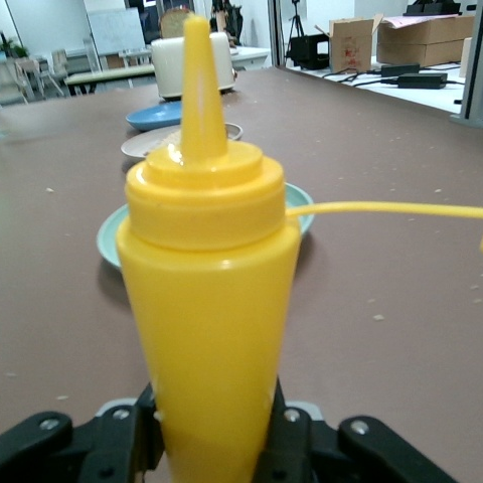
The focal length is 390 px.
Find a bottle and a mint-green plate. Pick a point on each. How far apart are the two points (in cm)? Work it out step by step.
Bottle: pixel (208, 238), depth ≈ 7.9 cm
Mint-green plate: pixel (298, 196), depth ≈ 38.9 cm
Difference across the image ≈ 7.5 cm
Depth difference = 38.9 - 7.9 = 31.0 cm
Distance = √(difference across the image² + depth difference²) = √(7.5² + 31.0²) = 31.9 cm
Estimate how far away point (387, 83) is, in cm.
104.3
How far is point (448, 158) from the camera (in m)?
0.50
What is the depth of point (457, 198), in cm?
39.8
